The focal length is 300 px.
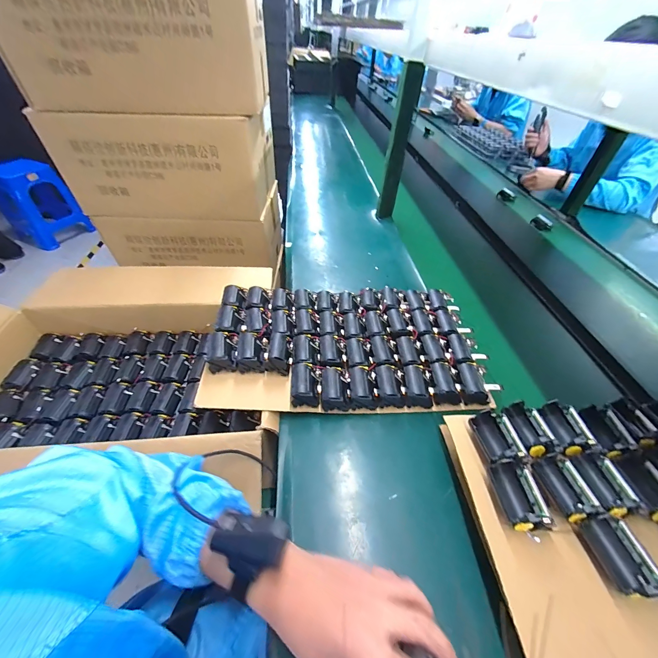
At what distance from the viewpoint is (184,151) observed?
0.746m

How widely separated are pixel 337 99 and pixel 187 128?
6.554 ft

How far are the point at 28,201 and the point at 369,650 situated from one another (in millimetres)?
2488

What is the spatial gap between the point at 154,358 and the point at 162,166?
50.6cm

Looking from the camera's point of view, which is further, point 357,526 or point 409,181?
point 409,181

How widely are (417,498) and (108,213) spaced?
1.057 m

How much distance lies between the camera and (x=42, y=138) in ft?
2.309

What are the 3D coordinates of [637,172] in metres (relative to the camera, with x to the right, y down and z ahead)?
(1.142, -0.578, 1.109)

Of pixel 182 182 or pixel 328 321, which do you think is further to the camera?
pixel 182 182

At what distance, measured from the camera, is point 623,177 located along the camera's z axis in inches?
44.55

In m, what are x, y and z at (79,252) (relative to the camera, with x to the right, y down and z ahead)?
(-1.799, -0.555, 2.163)

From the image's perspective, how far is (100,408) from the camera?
1.868 feet

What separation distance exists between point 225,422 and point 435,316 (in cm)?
47.6

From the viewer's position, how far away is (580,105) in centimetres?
33.0

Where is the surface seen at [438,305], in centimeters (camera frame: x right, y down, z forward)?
(24.0, -5.3, 65.9)

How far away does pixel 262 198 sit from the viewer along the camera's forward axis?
2.977 ft

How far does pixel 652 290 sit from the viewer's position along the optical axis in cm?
82.4

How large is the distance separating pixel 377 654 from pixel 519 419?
0.343 meters

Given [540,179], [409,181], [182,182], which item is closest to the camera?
[182,182]

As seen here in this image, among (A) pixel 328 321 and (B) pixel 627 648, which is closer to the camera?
(B) pixel 627 648

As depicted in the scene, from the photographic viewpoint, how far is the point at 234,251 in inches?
38.75

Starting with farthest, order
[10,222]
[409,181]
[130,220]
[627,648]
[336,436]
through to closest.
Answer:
[10,222] > [409,181] > [130,220] > [336,436] > [627,648]

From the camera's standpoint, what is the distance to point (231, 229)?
0.920 meters
